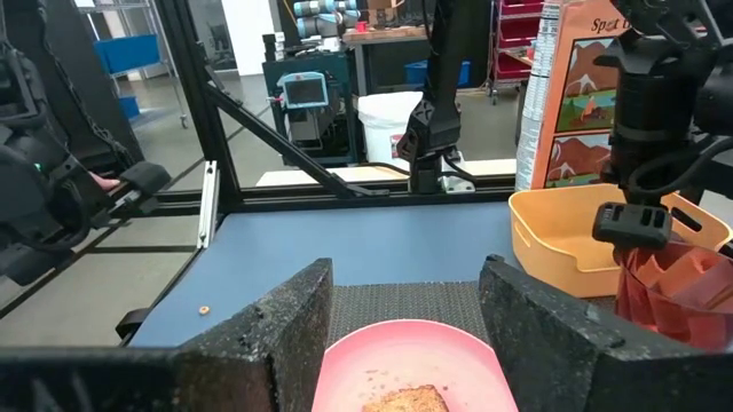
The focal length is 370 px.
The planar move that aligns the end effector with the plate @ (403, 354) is 0.02 meters right and 0.21 meters down.
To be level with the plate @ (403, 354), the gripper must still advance 0.20 meters.
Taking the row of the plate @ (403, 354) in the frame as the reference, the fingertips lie above it.
